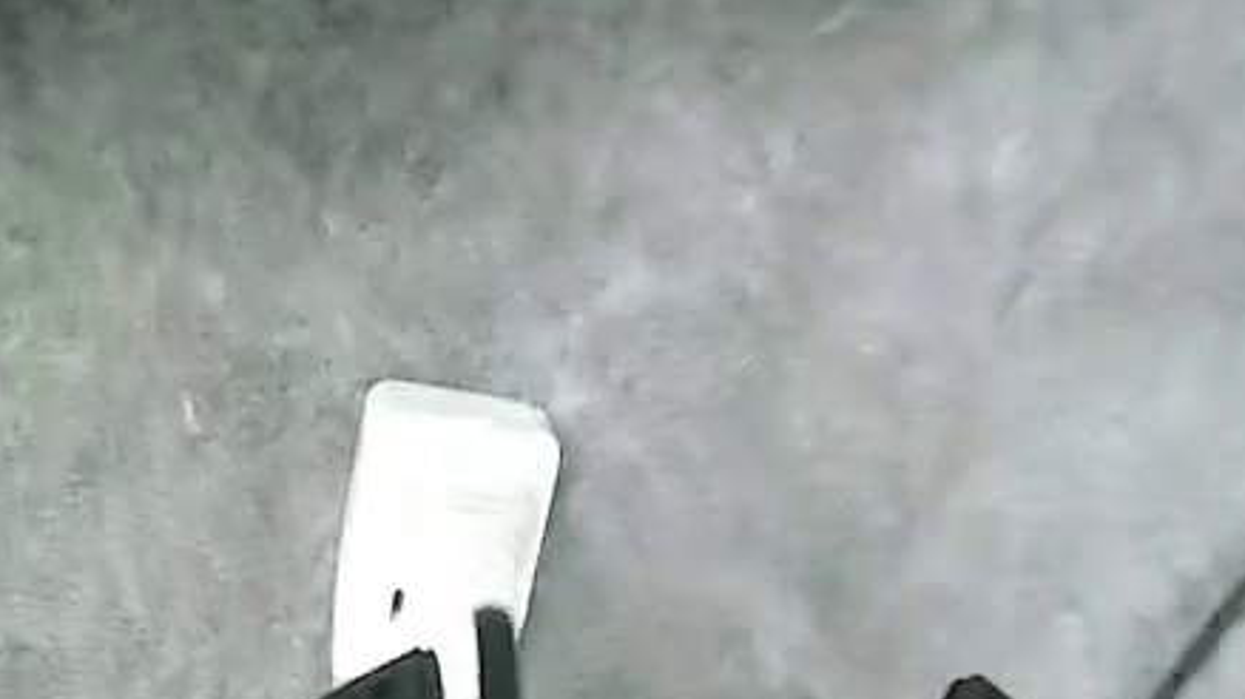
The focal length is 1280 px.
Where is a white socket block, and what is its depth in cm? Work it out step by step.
Position in the image: (453, 490)
Endpoints: (344, 527), (534, 562)
Apparent size = sqrt((534 - 344)**2 + (562 - 527)**2) = 193 px
Real size ~ 3.2 cm
Depth = focal length * real size / apparent size = 1280 * 3.2 / 193 = 21.2 cm
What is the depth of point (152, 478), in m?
0.207
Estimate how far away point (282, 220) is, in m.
0.196
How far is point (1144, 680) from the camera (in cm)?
25.7
